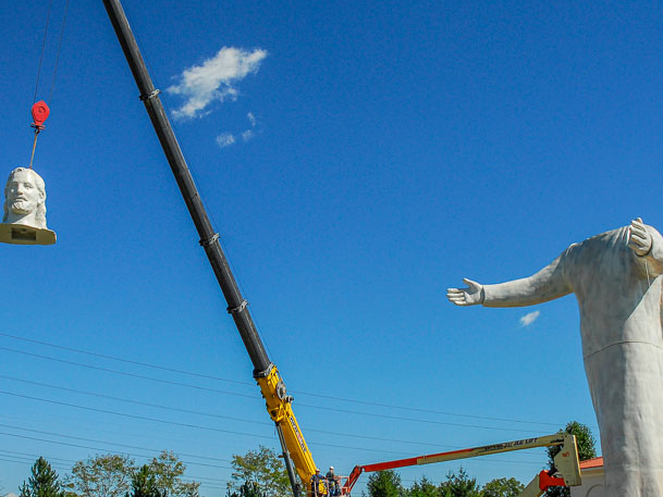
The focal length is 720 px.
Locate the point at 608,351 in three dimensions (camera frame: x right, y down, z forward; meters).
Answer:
(6.23, 2.32, 16.30)

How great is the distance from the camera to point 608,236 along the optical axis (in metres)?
16.8

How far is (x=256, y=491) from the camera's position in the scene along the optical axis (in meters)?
37.7

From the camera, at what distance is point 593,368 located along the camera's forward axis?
54.7 feet

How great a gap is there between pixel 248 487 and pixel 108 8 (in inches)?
967

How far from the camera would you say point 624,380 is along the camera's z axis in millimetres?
15918

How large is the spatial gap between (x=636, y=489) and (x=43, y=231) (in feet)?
42.3

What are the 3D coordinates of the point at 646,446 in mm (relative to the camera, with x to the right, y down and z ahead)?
(6727, 4232, 15507)

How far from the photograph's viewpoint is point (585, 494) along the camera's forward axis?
3324 cm

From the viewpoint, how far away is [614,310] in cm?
1630

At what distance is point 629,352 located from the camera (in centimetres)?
1600

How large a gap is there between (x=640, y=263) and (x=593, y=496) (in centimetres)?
2047

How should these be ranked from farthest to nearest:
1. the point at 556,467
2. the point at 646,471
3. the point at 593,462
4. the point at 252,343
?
the point at 593,462 > the point at 252,343 > the point at 556,467 > the point at 646,471

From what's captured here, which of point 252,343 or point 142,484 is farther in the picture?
point 142,484

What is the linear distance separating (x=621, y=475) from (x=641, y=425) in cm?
116

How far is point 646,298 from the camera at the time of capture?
16.3m

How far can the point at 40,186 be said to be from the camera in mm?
12614

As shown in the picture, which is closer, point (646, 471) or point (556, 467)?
point (646, 471)

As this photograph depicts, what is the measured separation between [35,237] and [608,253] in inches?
478

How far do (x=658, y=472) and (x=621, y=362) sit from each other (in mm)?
2373

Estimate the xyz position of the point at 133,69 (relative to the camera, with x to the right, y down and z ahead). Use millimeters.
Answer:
(-6686, -6068, 24384)

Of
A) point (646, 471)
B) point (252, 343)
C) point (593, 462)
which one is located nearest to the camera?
point (646, 471)

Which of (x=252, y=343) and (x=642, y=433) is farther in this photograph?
(x=252, y=343)
